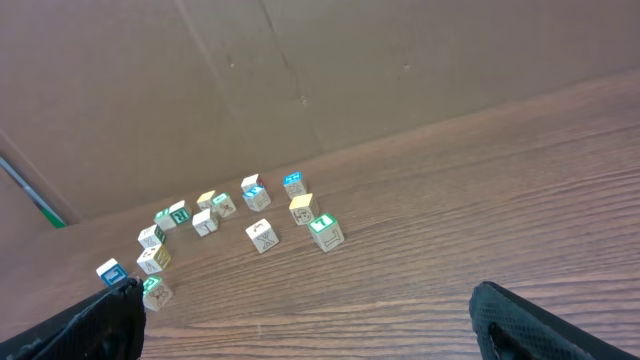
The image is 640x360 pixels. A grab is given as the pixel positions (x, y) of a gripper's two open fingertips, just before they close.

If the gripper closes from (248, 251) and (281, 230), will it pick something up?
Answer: Yes

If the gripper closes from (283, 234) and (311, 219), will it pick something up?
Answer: No

